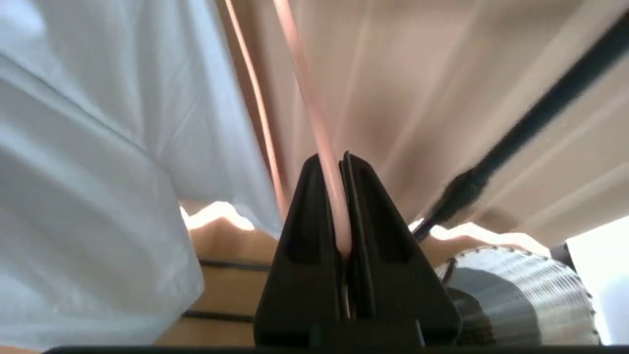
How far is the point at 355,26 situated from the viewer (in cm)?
45.5

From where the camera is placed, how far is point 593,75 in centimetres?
20.9

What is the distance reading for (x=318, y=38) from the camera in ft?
1.551

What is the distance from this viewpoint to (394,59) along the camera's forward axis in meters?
0.510

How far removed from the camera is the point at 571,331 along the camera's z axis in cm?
71.8

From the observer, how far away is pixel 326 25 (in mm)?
452

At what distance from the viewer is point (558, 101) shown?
0.231m

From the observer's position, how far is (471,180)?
33.7 cm

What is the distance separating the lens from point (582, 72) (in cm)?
21.2
